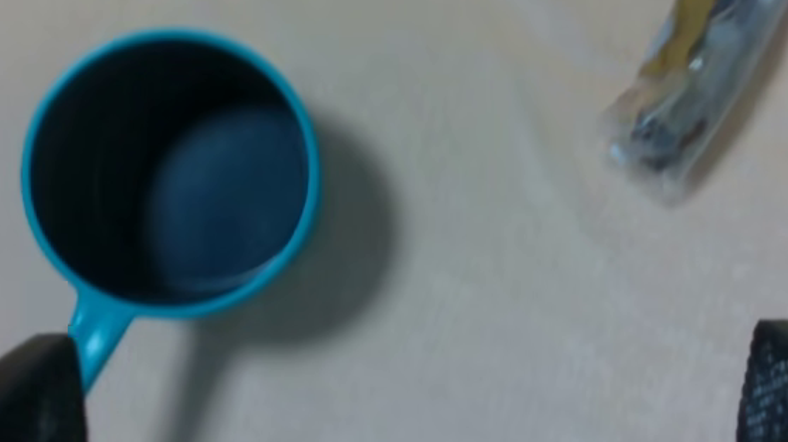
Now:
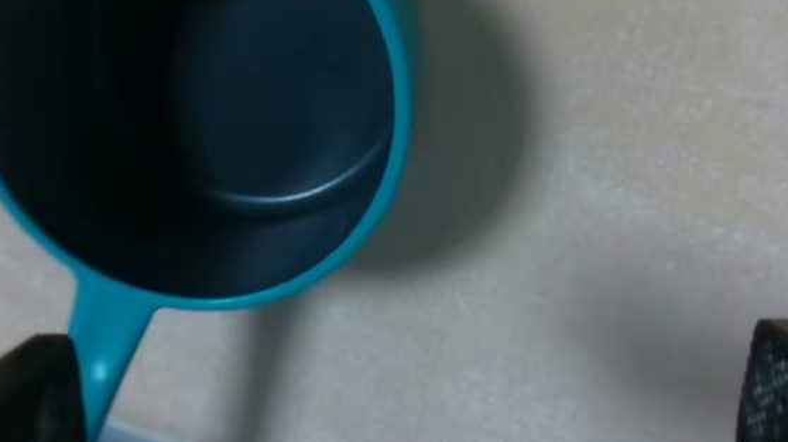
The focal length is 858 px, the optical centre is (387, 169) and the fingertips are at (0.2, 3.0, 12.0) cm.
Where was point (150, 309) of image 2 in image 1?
[129, 316]
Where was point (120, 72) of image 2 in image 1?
[114, 185]
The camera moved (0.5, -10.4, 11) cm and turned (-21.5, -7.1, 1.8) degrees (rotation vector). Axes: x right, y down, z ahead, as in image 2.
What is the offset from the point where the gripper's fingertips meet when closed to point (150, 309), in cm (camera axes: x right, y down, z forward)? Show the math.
In image 1: (129, 316)
Lens distortion: small
Corrected for the turn = (129, 316) rotated by (21.5, 7.1, -1.8) degrees = (241, -4)
Parallax in y = -4 - 309 = -313 px
Pixels from centre = -4 - 169 = -173 px
Depth = (focal length * move down - pixels from centre * move ahead) / parallax = (858 * (-10.4) - (-173) * 11) / (-313) = (-8923.2 - (-1903)) / (-313) = -7020.2 / (-313) = 22.4 cm
Right of the camera = (x - centre x) * depth / focal length = (150 - 387) * 22.4 / 858 = -6.2 cm
Down from the camera = (y - centre y) * depth / focal length = (309 - 169) * 22.4 / 858 = 3.7 cm
Offset = (right, down, depth) - fingertips = (-6.2, 3.7, 22.4) - (0.2, 3.0, 12.0) = (-6.4, 0.7, 10.4) cm
Between the fingers? no
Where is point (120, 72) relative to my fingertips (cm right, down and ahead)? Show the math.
In image 1: (114, 185)
Lens distortion: small
Corrected for the turn = (114, 185) rotated by (21.5, 7.1, -1.8) degrees = (210, -139)
Parallax in y = -139 - 72 = -211 px
Pixels from centre = -139 - 169 = -308 px
Depth = (focal length * move down - pixels from centre * move ahead) / parallax = (858 * (-10.4) - (-308) * 11) / (-211) = (-8923.2 - (-3388)) / (-211) = -5535.2 / (-211) = 26.2 cm
Right of the camera = (x - centre x) * depth / focal length = (120 - 387) * 26.2 / 858 = -8.2 cm
Down from the camera = (y - centre y) * depth / focal length = (72 - 169) * 26.2 / 858 = -3.0 cm
Offset = (right, down, depth) - fingertips = (-8.2, -3.0, 26.2) - (0.2, 3.0, 12.0) = (-8.4, -6.0, 14.2) cm
Between the fingers? no
